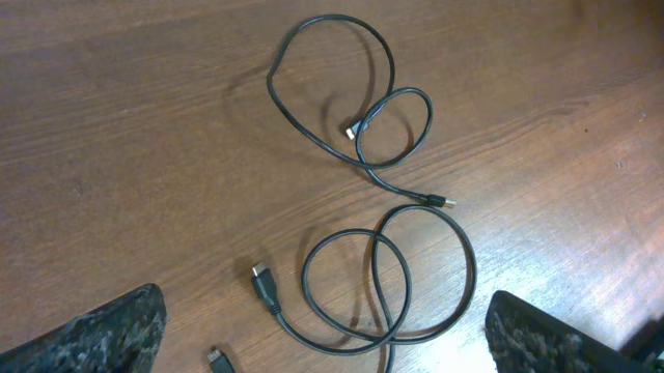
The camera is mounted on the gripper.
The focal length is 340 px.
Question: What depth would a depth sensor at the camera report for the point at (198, 289)?
Answer: 30.8 centimetres

Question: What depth would a depth sensor at the camera report for the point at (368, 172)?
Answer: 38.0 centimetres

Question: What depth would a depth sensor at the camera report for the point at (592, 277)?
Answer: 45.2 centimetres

Question: What depth would a depth sensor at the camera report for the point at (403, 291)?
Answer: 36.6 centimetres

Question: What depth would a depth sensor at the camera report for the point at (610, 164)?
Answer: 50.8 centimetres

Question: What depth would a depth sensor at the camera report for the point at (443, 245)?
Answer: 39.3 centimetres

Question: Give the depth of the point at (644, 161) relative to the camera.
Answer: 53.3 centimetres

Question: How far is the point at (198, 289) away from the point at (368, 172)?
Answer: 21.0 centimetres

